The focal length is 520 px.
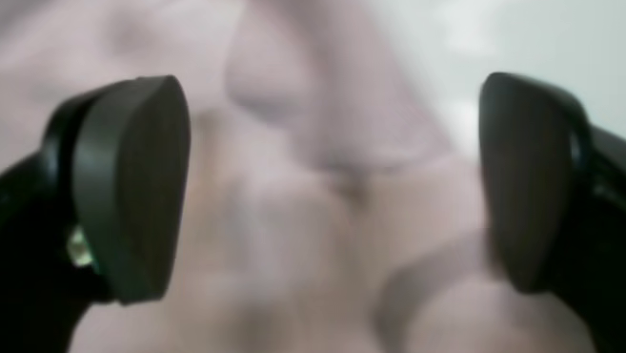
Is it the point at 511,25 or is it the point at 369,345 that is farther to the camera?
the point at 369,345

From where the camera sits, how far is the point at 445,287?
131mm

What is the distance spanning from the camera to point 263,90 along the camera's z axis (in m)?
0.14

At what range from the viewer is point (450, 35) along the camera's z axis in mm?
112

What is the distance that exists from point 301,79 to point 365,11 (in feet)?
0.08

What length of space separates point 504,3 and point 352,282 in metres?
0.08

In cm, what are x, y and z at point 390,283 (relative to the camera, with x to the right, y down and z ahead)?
(2.0, 2.8, 13.8)

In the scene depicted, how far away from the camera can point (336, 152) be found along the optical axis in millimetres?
134

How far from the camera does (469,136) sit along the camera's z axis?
0.12 metres

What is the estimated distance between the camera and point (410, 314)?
0.14 metres

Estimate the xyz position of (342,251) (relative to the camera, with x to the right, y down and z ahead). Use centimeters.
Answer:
(0.8, 2.0, 14.2)

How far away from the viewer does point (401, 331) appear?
140mm

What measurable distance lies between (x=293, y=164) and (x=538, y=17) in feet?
0.23

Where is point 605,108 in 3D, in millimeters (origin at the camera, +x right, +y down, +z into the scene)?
(59, -14, 102)

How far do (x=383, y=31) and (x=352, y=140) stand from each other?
0.03m

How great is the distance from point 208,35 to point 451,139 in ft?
0.24

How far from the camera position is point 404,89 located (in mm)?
121

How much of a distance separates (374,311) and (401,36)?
0.239 ft

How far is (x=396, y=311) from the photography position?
0.14 meters
